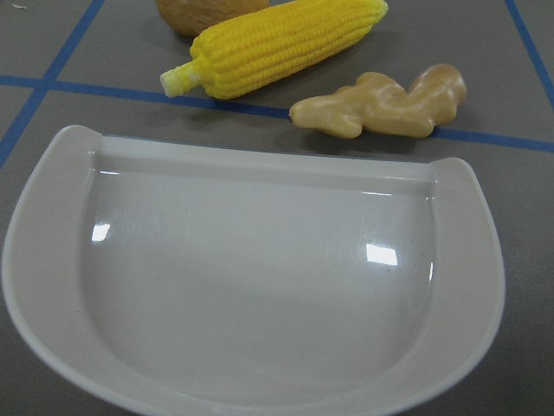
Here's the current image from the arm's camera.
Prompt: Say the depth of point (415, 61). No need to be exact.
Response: 34 centimetres

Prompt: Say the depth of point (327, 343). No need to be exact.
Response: 20 centimetres

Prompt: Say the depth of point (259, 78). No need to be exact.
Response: 28 centimetres

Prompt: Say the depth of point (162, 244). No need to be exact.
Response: 23 centimetres

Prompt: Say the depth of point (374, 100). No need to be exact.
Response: 27 centimetres

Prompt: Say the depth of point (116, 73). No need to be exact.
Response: 31 centimetres

